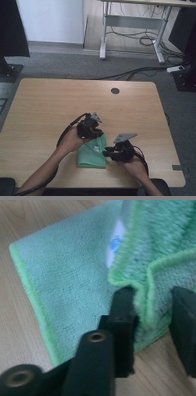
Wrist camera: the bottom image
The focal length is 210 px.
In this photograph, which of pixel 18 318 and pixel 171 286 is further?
pixel 18 318

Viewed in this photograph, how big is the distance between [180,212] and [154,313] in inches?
1.83

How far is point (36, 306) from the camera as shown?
0.146 meters

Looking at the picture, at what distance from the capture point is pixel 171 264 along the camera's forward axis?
88 mm

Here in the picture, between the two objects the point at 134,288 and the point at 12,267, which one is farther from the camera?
the point at 12,267

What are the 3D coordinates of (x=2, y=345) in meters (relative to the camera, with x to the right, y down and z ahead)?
(-0.065, 0.032, 0.158)

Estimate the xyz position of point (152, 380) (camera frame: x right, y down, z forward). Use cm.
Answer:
(3.0, 4.5, 11.0)

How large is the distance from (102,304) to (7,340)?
75mm

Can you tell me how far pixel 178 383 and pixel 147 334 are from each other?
3.7cm

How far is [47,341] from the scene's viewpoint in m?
0.136

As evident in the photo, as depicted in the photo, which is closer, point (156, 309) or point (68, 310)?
point (156, 309)

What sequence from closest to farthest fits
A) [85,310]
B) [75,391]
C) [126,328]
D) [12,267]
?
1. [75,391]
2. [126,328]
3. [85,310]
4. [12,267]

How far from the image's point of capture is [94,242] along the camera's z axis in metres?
0.159

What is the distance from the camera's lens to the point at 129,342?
75 mm

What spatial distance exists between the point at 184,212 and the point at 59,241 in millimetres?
102

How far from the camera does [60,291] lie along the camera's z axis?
5.85 inches

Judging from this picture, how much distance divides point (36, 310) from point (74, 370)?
0.095 meters

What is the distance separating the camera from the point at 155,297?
0.087 m

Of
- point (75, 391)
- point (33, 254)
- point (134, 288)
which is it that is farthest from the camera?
point (33, 254)

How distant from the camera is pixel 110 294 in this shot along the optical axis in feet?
0.431

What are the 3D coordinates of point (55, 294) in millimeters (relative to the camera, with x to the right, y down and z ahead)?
(-28, -2, 148)

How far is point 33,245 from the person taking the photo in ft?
0.541
